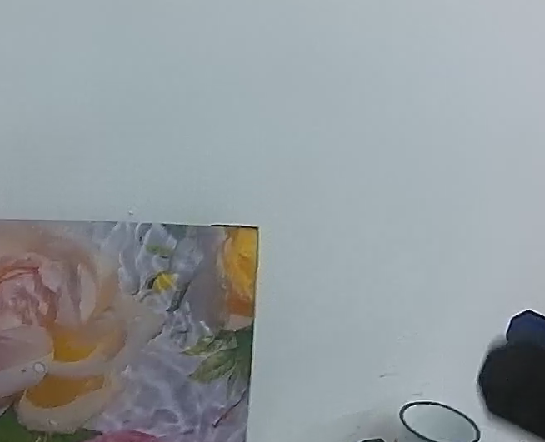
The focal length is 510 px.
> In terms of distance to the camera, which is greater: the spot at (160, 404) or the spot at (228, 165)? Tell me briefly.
the spot at (228, 165)
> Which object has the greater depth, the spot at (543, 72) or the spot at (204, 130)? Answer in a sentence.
The more distant is the spot at (543, 72).
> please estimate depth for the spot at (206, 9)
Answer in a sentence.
It's roughly 0.451 m from the lens.
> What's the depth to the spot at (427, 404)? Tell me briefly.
Somewhere near 0.609 m.
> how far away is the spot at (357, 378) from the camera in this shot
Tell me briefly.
Close to 0.599 m.
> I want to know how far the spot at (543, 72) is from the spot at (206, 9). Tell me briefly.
Best guess: 0.577 m.
